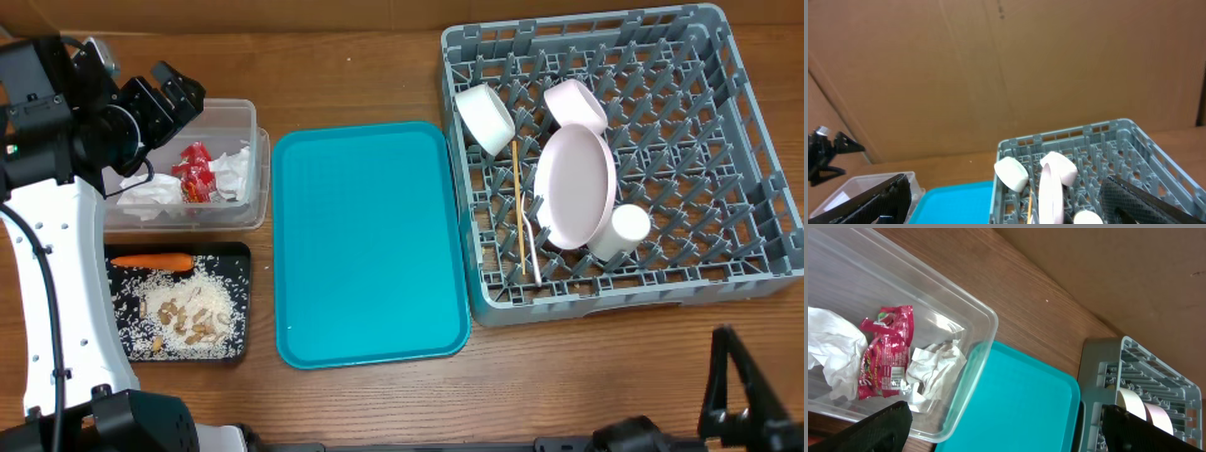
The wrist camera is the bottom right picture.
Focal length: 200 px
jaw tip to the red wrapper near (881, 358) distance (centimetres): 25.3
